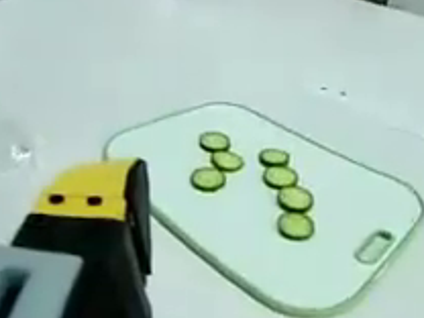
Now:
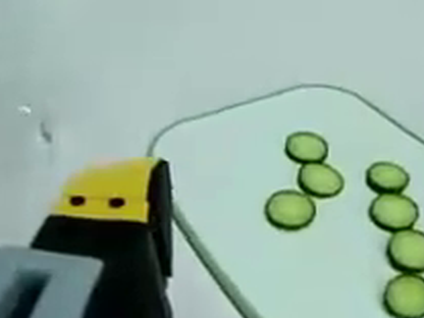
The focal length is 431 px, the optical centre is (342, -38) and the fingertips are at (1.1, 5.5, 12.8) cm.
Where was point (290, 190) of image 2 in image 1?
[207, 167]
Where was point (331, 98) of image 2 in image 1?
[229, 111]
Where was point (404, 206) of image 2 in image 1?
[287, 174]
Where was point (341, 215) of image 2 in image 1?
[244, 180]
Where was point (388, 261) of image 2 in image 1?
[279, 206]
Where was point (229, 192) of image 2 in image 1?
[165, 171]
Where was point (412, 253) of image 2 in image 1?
[296, 200]
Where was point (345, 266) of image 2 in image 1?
[249, 210]
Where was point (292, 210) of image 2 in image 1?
[211, 180]
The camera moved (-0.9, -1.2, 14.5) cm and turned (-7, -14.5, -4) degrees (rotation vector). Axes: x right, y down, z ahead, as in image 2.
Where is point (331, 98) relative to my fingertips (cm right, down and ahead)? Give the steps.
Same point in image 1: (229, 111)
Lens distortion: too large to triangulate
Estimated depth: about 37.9 cm
Right of the camera: about -1.1 cm
Down from the camera: about 12.5 cm
Offset = (right, down, depth) - fingertips = (-1.1, 12.5, 37.9) - (1.1, 5.5, 12.8) = (-2.2, 7.0, 25.1) cm
Would closing now pinch that exact spot? no
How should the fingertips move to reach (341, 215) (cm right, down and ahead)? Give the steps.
Same point in image 1: (244, 180)
Lens distortion: noticeable, but triangulation still works here
Corrected for the turn = (244, 180) rotated by (7, 14.5, 4) degrees = (345, 109)
Parallax in y = 109 - 215 = -106 px
Pixels from centre = 109 - (-38) = 147 px
Depth = (focal length * move down - pixels from centre * move ahead) / parallax = (431 * (-1.2) - 147 * 14.5) / (-106) = (-517.2 - 2131.5) / (-106) = -2648.7 / (-106) = 25.0 cm
Right of the camera: about -0.1 cm
Down from the camera: about 16.8 cm
Offset = (right, down, depth) - fingertips = (-0.1, 16.8, 25.0) - (1.1, 5.5, 12.8) = (-1.2, 11.3, 12.2) cm
Would closing now pinch that exact spot? no
